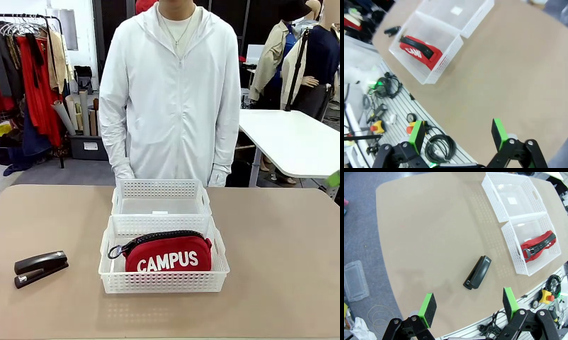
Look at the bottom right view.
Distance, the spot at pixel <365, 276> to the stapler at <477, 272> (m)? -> 1.208 m
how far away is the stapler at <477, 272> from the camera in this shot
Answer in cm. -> 37.7 cm
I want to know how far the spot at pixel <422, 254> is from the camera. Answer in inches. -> 15.3 in
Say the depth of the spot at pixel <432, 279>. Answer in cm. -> 38.5 cm
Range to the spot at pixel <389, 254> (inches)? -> 14.2 in
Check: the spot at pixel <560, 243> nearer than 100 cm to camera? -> Yes
